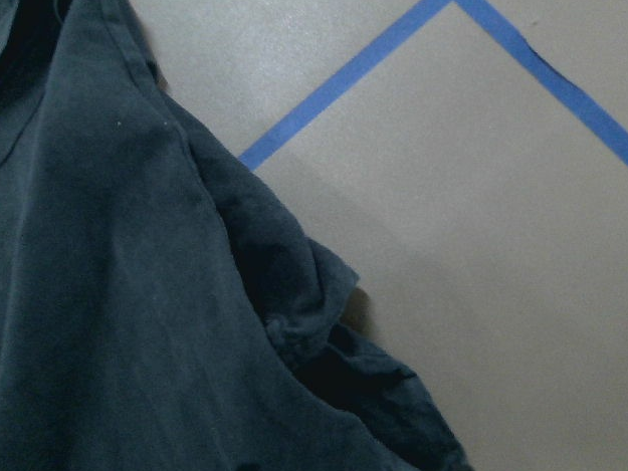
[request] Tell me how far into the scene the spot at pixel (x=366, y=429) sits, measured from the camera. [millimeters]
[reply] 171
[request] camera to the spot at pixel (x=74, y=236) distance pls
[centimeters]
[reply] 19.0
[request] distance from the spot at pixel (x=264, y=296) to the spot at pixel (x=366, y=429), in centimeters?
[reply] 6.2
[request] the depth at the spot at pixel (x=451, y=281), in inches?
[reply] 7.5
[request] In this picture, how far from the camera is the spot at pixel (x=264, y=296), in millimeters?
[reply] 179
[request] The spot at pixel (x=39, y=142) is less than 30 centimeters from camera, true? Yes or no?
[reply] yes
